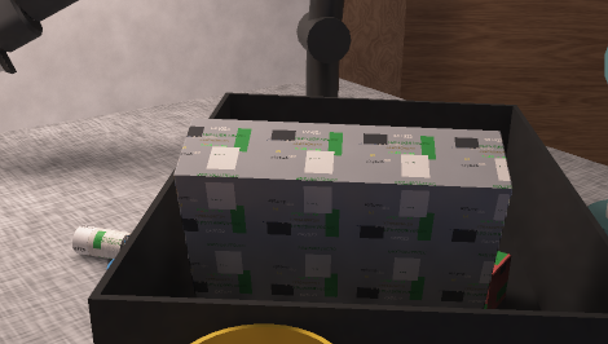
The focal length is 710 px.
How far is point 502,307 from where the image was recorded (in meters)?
0.580

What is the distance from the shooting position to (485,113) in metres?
0.725

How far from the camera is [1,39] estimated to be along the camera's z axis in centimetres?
78.0

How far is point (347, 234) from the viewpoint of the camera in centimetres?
44.2

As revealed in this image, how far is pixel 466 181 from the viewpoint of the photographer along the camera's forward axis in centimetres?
41.3

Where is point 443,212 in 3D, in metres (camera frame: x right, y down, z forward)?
(0.084, 0.025, 0.424)

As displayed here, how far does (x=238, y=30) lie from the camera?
1.162m

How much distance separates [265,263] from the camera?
1.522ft

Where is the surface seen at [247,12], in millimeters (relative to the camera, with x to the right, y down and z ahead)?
(-88, -254, 1162)

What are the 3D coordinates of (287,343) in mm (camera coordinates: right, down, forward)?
(-8, 89, 368)

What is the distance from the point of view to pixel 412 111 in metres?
0.731

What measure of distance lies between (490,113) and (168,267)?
0.379 m

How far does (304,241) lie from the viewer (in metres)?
0.448

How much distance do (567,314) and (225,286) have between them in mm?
226
